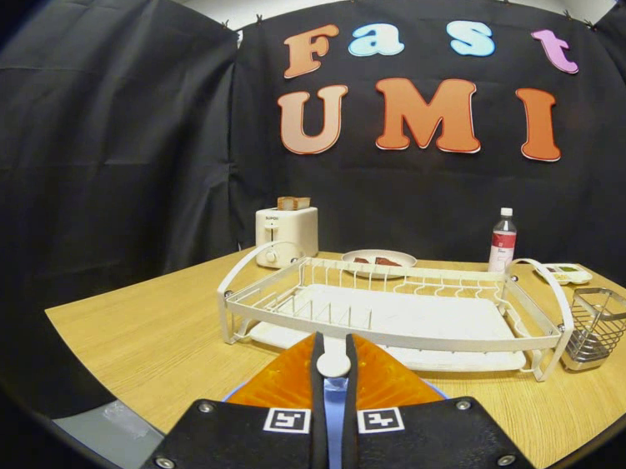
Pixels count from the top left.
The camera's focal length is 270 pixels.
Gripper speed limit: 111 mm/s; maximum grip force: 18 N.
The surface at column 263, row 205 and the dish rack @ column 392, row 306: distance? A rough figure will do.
78 cm
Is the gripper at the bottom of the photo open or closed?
The gripper appears to be closed.
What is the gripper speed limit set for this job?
111 mm/s
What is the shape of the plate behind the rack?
Round
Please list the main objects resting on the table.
Toaster, dish rack, plate, bottle, wire basket
